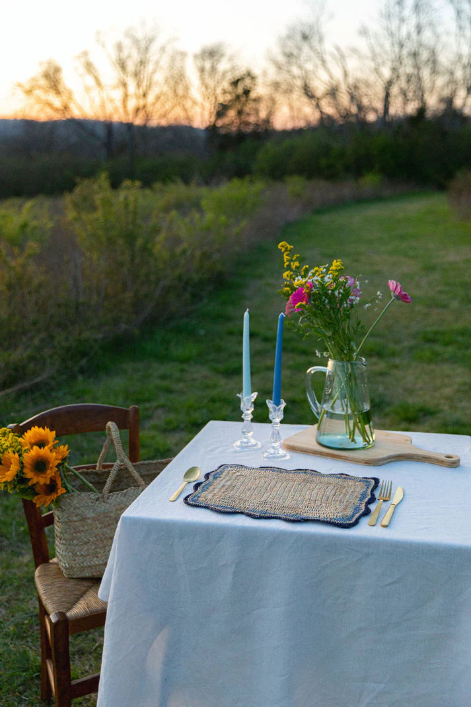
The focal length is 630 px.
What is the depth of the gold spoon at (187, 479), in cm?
172.6
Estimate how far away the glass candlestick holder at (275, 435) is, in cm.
188.3
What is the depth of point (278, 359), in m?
1.841
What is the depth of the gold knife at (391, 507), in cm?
151.0
